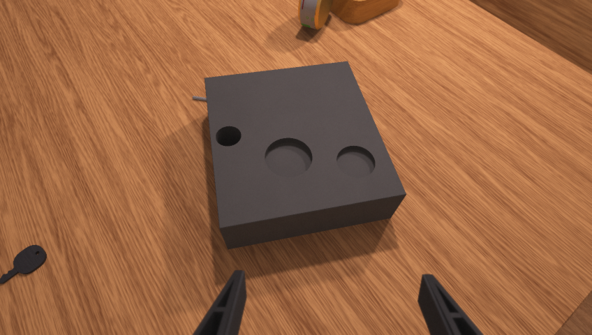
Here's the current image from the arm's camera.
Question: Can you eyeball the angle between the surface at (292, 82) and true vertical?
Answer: about 90 degrees

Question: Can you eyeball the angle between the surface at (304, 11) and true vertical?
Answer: about 4 degrees

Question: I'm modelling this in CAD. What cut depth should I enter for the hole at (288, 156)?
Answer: about 1 cm

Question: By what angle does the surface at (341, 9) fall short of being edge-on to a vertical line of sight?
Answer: about 0 degrees

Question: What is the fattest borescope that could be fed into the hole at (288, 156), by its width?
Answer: about 5 cm

